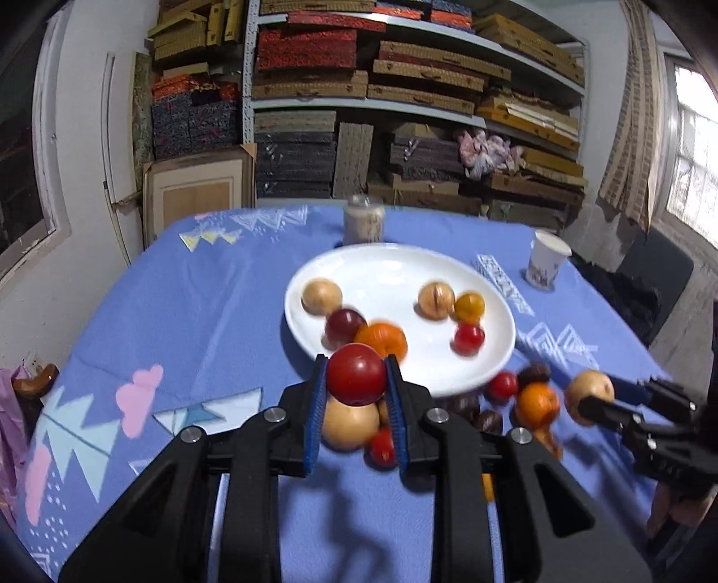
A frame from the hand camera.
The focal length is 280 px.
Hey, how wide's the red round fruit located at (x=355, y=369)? 2.4cm
